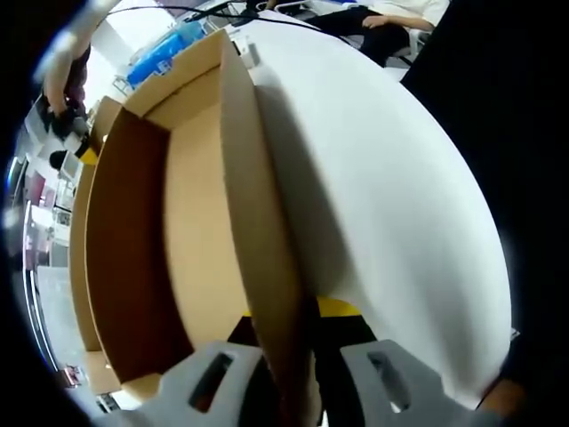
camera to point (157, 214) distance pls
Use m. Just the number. 0.172
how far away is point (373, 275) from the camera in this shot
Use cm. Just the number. 12.1
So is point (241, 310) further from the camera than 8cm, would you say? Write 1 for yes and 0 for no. 1
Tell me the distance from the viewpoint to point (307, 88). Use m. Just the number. 0.171
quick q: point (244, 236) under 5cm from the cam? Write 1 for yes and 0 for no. 0
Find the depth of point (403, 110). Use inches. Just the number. 5.7
